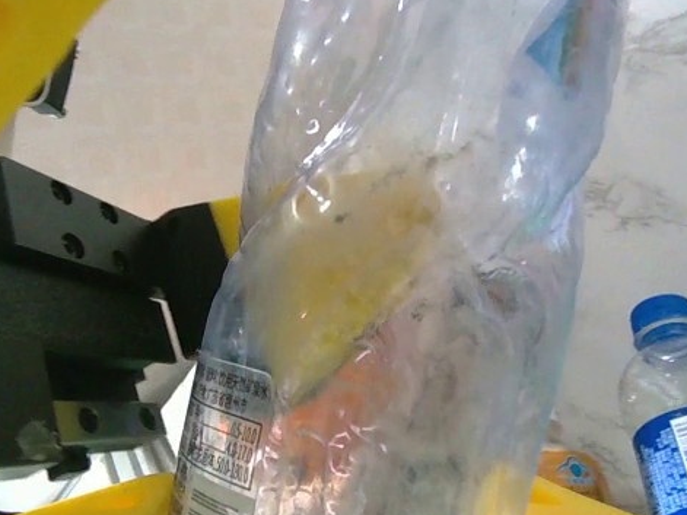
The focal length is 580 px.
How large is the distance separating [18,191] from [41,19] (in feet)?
0.292

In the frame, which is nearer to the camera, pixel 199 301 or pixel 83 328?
pixel 83 328

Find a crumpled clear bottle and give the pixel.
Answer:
(420, 261)

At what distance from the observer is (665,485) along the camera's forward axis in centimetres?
21.9

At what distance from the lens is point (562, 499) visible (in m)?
0.079

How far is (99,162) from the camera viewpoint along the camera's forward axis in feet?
1.894

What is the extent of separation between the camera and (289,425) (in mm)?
70

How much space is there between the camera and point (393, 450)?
0.228 ft

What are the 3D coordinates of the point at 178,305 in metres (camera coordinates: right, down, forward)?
(-0.045, 0.013, 0.156)

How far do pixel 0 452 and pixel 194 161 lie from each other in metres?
0.571

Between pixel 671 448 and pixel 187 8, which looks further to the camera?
pixel 187 8

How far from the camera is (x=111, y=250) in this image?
0.453ft

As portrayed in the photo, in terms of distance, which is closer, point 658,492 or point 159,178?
point 658,492

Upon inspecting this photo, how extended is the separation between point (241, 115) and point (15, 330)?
57.3cm

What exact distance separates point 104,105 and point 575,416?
505 mm

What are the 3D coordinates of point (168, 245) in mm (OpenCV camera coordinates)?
(-50, -3, 161)

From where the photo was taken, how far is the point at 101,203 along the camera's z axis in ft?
0.471

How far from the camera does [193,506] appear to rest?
69 millimetres
